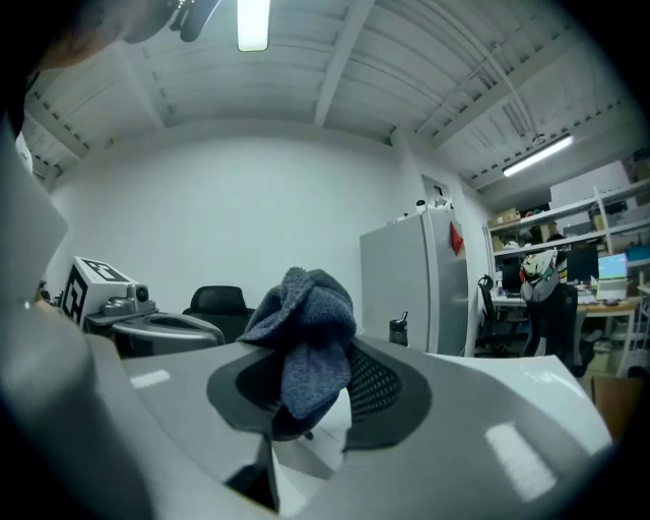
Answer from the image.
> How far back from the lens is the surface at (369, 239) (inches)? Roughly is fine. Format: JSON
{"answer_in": 40}
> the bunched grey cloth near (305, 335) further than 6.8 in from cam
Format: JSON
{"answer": false}
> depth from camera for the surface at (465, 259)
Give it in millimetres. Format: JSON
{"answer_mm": 779}
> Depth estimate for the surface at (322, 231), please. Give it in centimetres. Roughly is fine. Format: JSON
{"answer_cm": 114}
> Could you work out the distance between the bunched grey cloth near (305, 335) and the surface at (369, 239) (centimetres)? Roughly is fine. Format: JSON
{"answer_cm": 100}
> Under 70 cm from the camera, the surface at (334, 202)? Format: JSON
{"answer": false}
